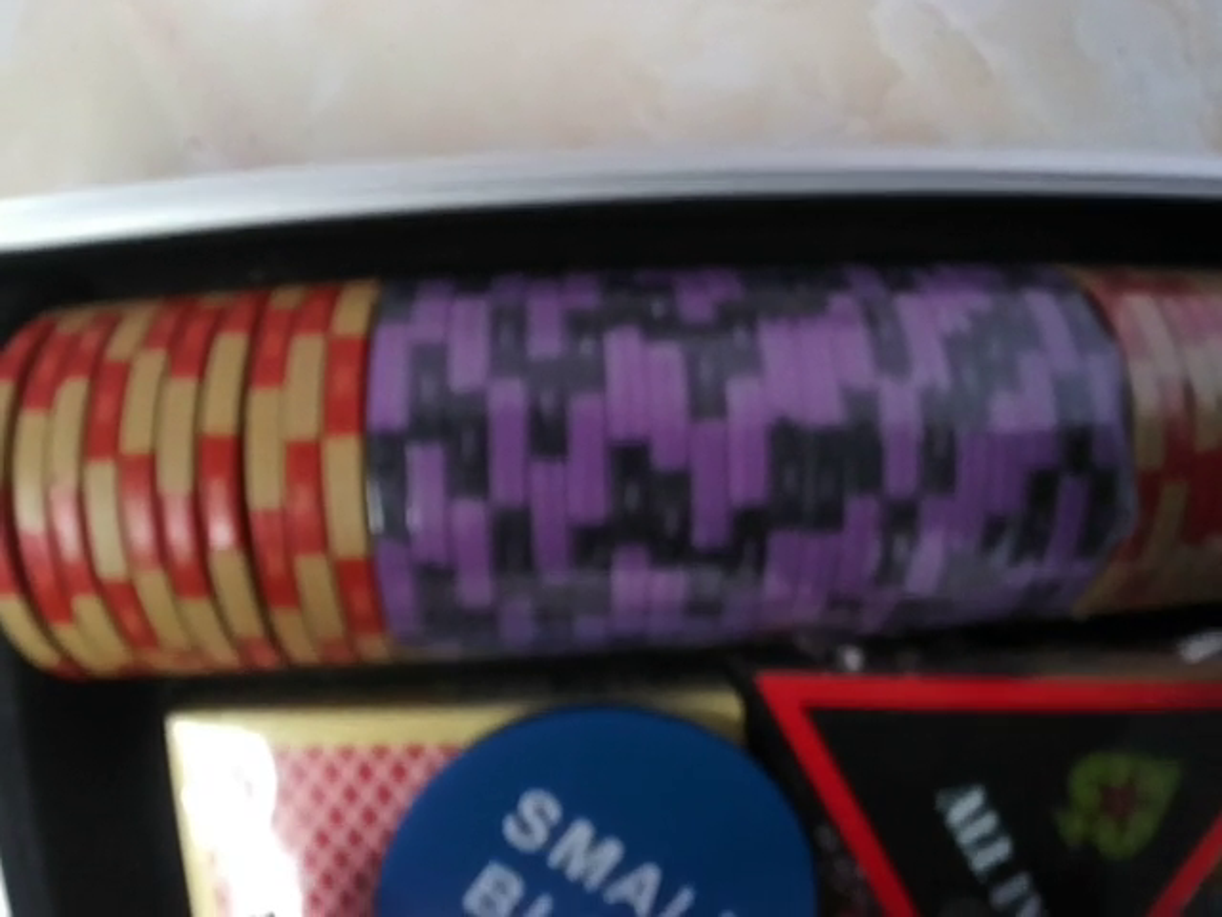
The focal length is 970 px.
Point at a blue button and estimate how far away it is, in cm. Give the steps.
Location: (587, 810)
Opposite edges: (409, 810), (791, 810)
Size in the image = 791 - 409 = 382 px
True size ≈ 4.1 cm
Depth = focal length * true size / size in the image = 970 * 4.1 / 382 = 10.4 cm
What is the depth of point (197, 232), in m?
0.09
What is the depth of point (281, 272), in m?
0.10
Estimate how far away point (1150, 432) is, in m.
0.09
